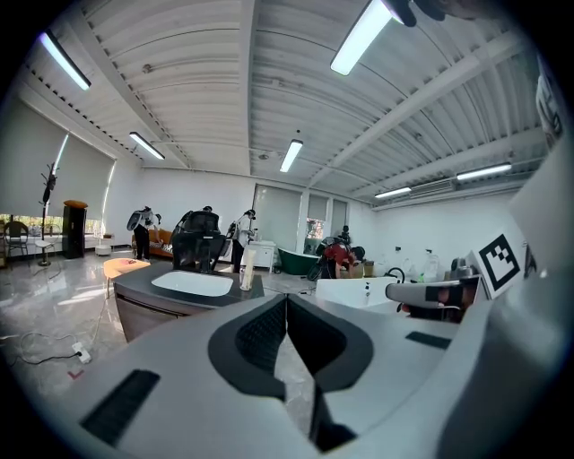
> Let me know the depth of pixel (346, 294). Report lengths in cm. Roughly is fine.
The depth is 132 cm.
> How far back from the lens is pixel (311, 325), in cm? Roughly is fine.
7 cm or so.
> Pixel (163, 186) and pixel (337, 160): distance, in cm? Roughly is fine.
Approximately 496 cm.
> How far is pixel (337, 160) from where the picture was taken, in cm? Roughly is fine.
I'd estimate 264 cm.
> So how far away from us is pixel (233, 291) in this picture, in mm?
Its depth is about 640 mm.
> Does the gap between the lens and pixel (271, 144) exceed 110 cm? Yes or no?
yes
